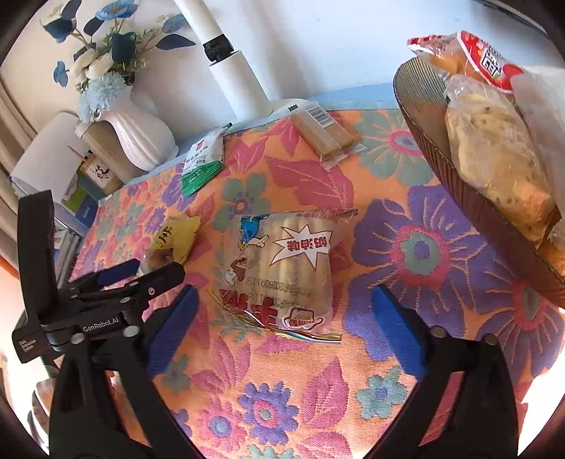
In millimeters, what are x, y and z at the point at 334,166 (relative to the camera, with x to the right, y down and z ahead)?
(45, -51, 178)

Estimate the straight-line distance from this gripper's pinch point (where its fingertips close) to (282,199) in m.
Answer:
0.078

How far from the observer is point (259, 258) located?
0.115 metres

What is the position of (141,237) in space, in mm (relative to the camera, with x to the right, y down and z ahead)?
(-181, 13, 241)

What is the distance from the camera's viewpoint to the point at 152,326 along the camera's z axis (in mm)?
68

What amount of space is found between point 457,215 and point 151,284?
0.706 ft

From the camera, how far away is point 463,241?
0.104m

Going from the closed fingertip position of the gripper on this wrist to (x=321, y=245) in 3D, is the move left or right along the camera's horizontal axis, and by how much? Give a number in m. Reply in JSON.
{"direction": "right", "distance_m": 0.019}

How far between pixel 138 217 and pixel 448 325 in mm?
364

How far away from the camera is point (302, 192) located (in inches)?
6.96

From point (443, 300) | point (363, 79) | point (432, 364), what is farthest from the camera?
point (363, 79)

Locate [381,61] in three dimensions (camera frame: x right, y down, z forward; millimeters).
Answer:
(144, -237, 223)

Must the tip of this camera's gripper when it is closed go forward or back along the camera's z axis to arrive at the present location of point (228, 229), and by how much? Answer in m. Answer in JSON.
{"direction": "forward", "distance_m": 0.057}

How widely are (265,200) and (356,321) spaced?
122 mm

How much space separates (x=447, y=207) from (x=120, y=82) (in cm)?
41.2

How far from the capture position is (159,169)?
31.6 centimetres

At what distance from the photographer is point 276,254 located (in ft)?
0.366

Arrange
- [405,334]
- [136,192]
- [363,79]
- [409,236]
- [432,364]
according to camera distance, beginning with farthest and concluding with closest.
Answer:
[136,192] > [363,79] > [409,236] > [405,334] > [432,364]

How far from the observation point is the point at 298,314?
9.8 centimetres

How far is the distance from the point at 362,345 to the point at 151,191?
335 mm

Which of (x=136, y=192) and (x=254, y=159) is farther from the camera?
(x=136, y=192)

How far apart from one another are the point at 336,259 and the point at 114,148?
43.3 cm

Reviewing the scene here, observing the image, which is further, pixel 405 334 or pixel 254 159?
pixel 254 159

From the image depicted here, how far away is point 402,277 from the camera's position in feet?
0.369

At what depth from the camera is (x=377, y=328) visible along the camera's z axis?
103mm

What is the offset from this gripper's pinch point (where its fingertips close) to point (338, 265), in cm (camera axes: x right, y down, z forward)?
(3.4, -1.2, 0.4)

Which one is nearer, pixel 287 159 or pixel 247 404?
pixel 247 404
